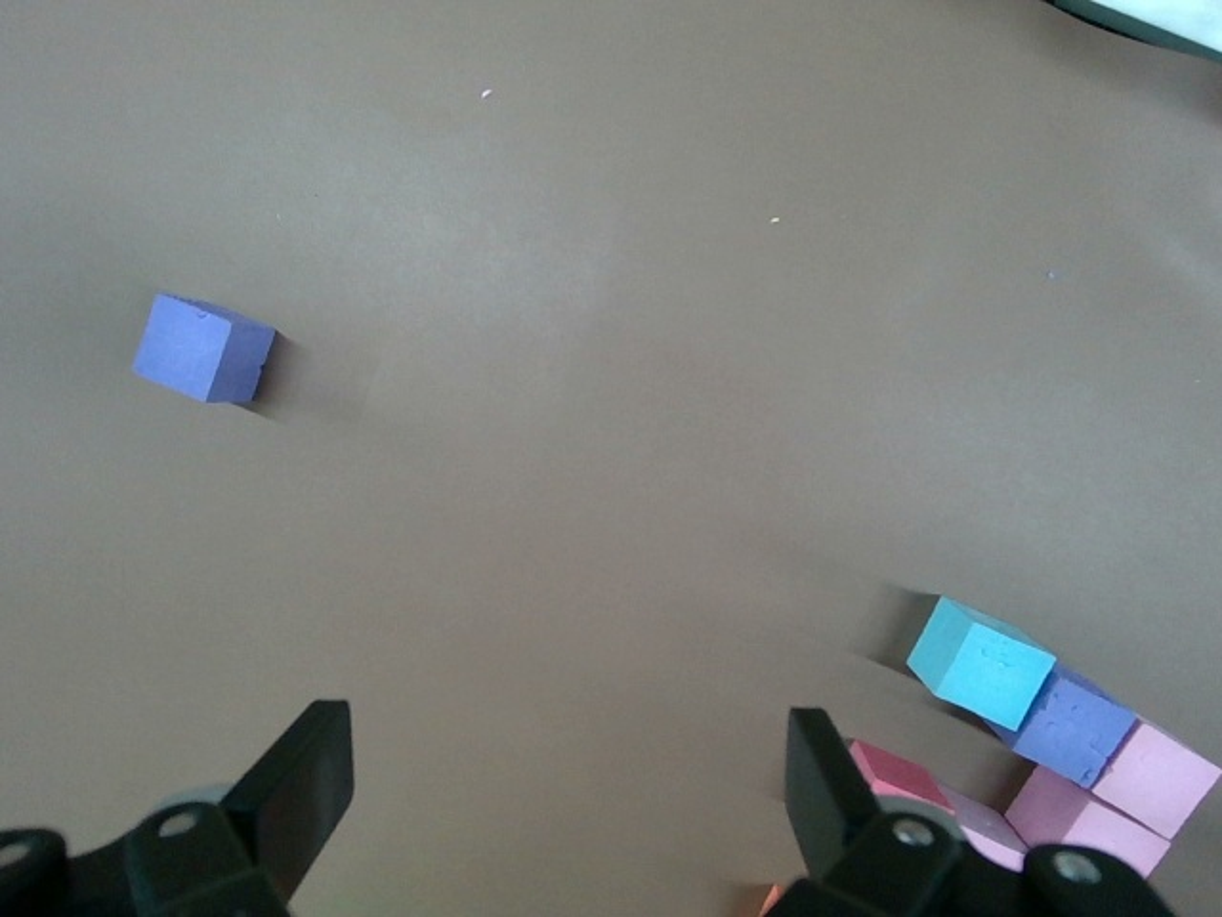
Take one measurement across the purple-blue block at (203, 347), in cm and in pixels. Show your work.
Physical size ≈ 6.6 cm
Edge pixels: (188, 394), (218, 305)
Size in pixels = √((218 - 188)² + (394 - 305)²) = 94 px
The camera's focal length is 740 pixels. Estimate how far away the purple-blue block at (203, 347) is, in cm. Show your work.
Distance from the camera = focal length × physical size / size in pixels = 740 × 6.6 / 94 = 52.0 cm
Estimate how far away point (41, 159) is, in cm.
56.3
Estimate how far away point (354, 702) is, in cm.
59.3
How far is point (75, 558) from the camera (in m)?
0.598
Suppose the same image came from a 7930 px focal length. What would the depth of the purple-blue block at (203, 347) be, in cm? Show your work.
Distance from the camera = focal length × physical size / size in pixels = 7930 × 6.6 / 94 = 556.8 cm
